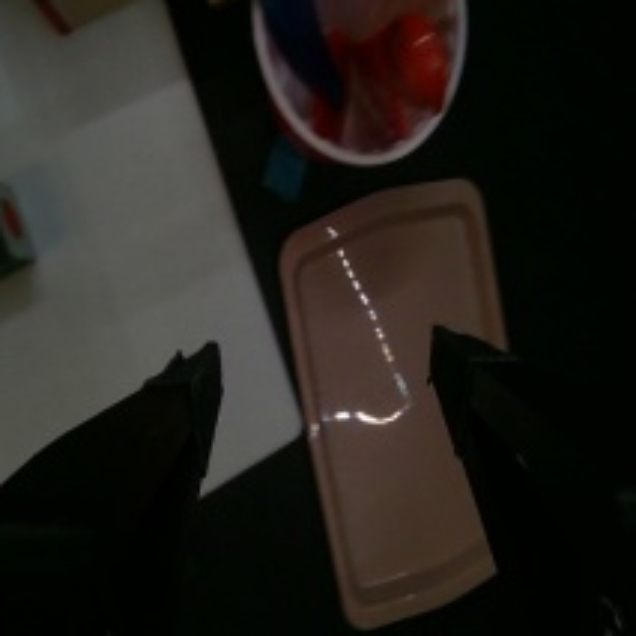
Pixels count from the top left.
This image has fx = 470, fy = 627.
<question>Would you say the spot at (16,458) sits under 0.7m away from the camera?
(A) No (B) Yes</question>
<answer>B</answer>
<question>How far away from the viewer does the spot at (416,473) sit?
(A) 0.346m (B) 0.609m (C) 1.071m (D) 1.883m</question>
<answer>A</answer>
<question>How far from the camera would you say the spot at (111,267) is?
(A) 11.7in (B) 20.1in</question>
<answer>A</answer>
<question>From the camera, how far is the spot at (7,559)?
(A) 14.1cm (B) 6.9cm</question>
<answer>B</answer>
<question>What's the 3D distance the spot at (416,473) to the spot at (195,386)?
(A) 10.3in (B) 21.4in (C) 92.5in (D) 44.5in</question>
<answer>A</answer>
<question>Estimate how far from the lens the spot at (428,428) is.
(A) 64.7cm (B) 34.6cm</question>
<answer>B</answer>
